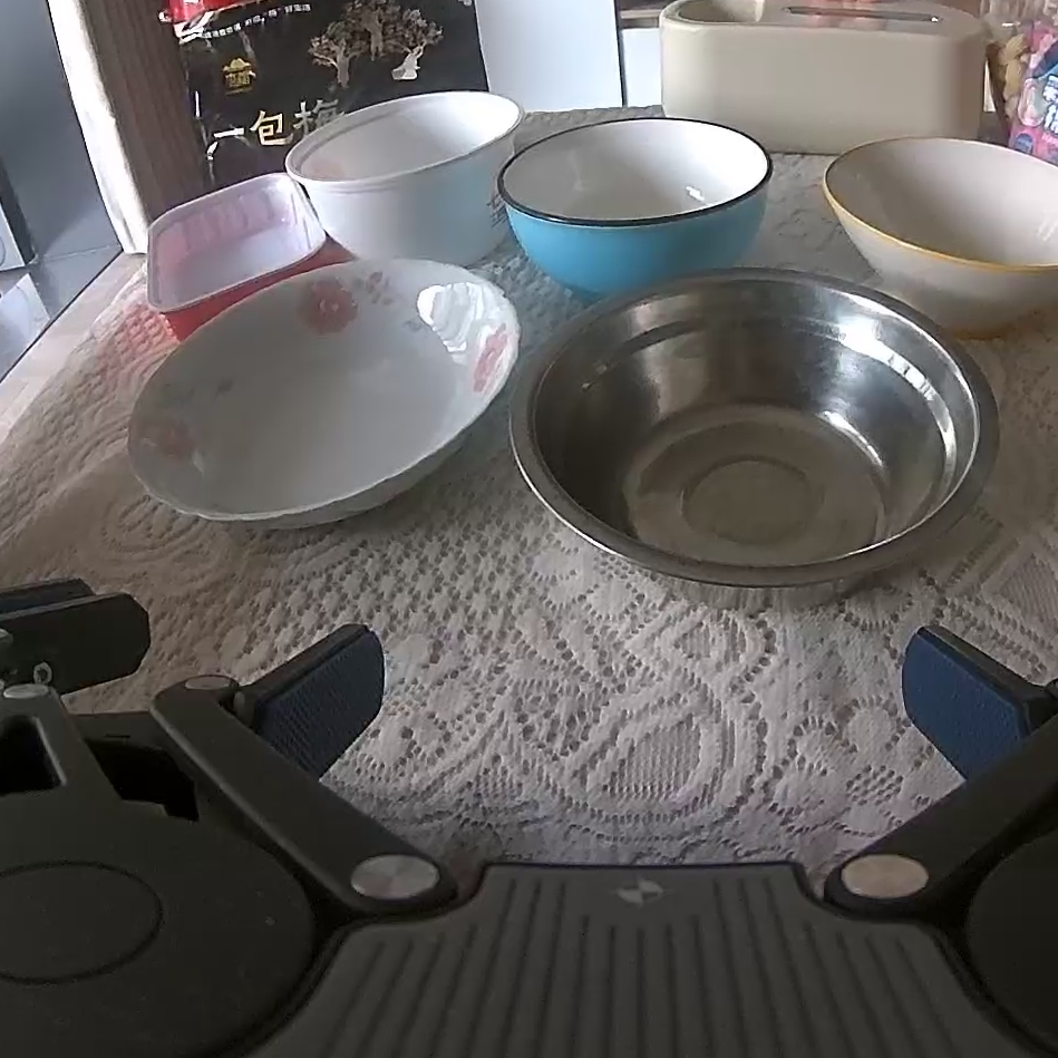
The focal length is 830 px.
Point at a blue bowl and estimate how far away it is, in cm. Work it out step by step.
Pixel: (595, 188)
Endpoints: (512, 229), (771, 171)
Size in pixels = sqrt((771 - 512)^2 + (229 - 171)^2) = 265 px
True size ≈ 13.5 cm
Distance = focal length * true size / size in pixels = 830 * 13.5 / 265 = 42.3 cm
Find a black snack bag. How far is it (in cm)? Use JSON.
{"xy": [273, 68], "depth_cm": 53.8}
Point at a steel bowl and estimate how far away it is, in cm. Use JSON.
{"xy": [750, 435], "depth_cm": 35.5}
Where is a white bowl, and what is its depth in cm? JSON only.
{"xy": [979, 234], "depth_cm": 43.6}
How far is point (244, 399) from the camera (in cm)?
38.8
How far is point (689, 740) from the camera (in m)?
0.252
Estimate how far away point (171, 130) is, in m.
1.461
